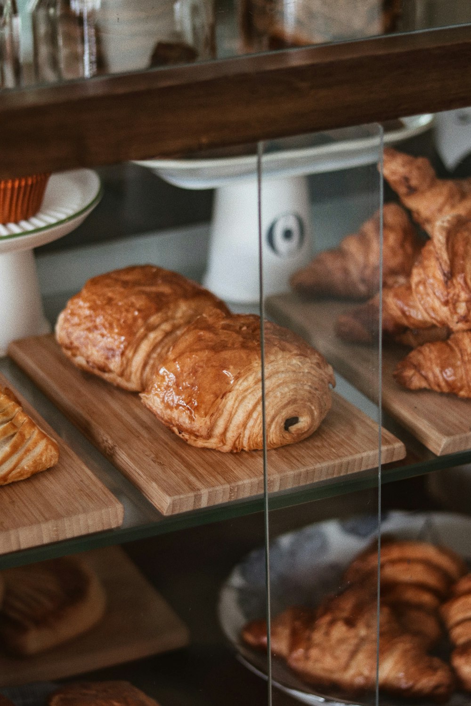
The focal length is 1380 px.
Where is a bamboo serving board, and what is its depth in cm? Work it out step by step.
Position in the image: (187, 462)
Edge pixels: (9, 352), (401, 457)
Span in the image = √((401 − 9)² + (457 − 352)²) = 406 px
Actual span ≈ 24.5 cm
Depth = focal length × actual span ÷ span in the image = 1380 × 24.5 ÷ 406 = 83.3 cm
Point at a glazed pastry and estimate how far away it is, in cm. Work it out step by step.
Position in the image: (356, 648)
Edge pixels: (248, 624), (452, 677)
Span in the image = √((452 − 248)² + (677 − 624)²) = 211 px
Actual span ≈ 13.0 cm
Depth = focal length × actual span ÷ span in the image = 1380 × 13.0 ÷ 211 = 85.0 cm
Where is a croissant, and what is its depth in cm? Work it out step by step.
Position in the image: (234, 385)
Edge pixels: (150, 382), (334, 385)
Span in the image = √((334 − 150)² + (385 − 382)²) = 184 px
Actual span ≈ 11.1 cm
Depth = focal length × actual span ÷ span in the image = 1380 × 11.1 ÷ 184 = 83.2 cm
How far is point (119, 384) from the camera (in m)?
0.92
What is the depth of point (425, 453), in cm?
84.0
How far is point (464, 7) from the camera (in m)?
0.80
